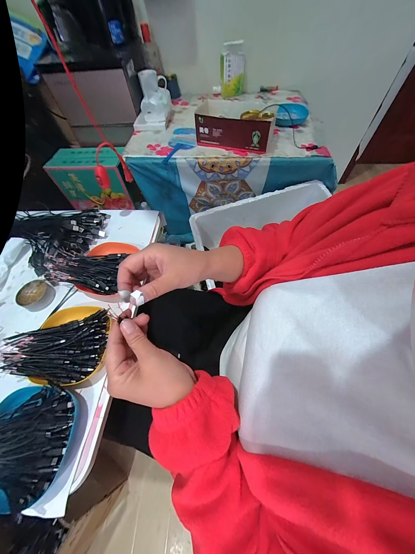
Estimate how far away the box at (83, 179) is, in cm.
93.8
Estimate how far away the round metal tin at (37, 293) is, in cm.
43.5
